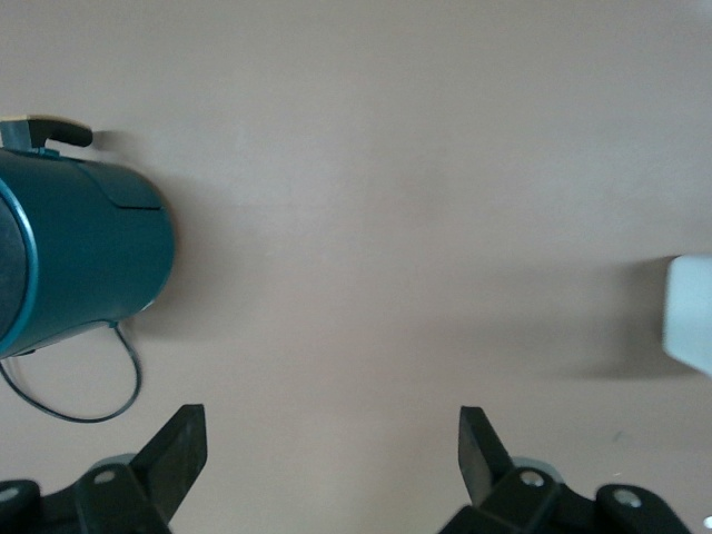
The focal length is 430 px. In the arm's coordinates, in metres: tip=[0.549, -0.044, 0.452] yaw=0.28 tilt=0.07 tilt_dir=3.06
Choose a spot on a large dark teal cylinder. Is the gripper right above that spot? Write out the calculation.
Large dark teal cylinder: at (87, 233)
Where the gripper would land: (373, 294)
Offset right in the image ≈ -0.293 m
Offset up in the image ≈ 0.088 m
Image right, in the arm's axes = (cos(yaw), sin(yaw)) = (cos(0.28), sin(0.28)) = (0.961, 0.276)
Image up, in the arm's axes = (-sin(yaw), cos(yaw)) = (-0.276, 0.961)
Move = offset right × image right + offset up × image up = -0.293 × (0.961, 0.276) + 0.088 × (-0.276, 0.961) = (-0.306, 0.004) m
Target = tip + move = (0.549, -0.044) + (-0.306, 0.004) = (0.243, -0.040) m
Length of the move = √((-0.306)² + 0.004²) = 0.306 m
Lined up (within 0.02 m)? 0.306 ≥ 0.02, so no
